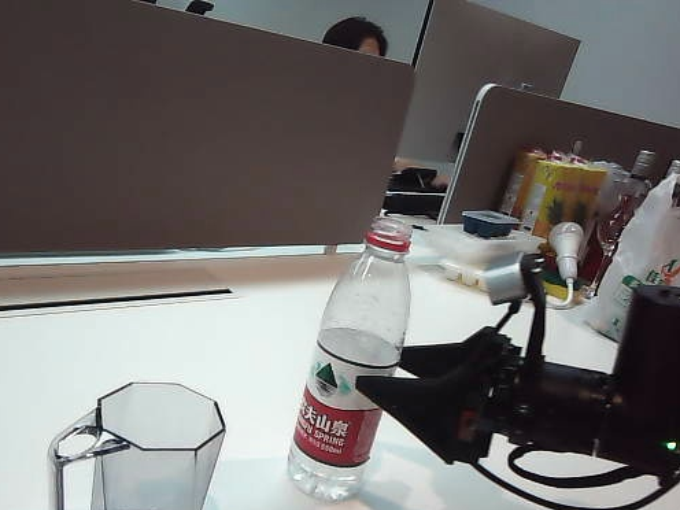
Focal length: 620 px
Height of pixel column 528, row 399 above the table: 5.8 inches.
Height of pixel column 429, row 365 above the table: 5.0 inches.
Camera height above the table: 12.5 inches.
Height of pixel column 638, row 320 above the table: 8.4 inches.
